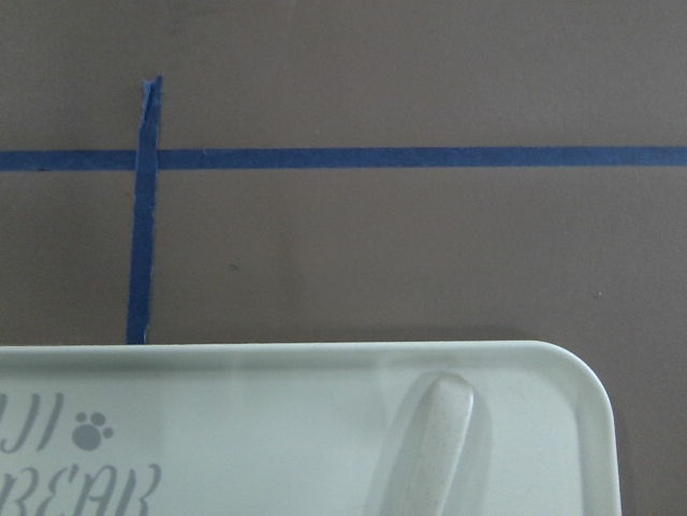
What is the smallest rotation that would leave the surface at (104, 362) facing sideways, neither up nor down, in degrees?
65°
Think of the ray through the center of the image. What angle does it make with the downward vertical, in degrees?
10°
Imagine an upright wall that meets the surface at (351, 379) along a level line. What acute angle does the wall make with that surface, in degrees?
89°
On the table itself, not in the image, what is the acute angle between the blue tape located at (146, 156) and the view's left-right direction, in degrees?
89°
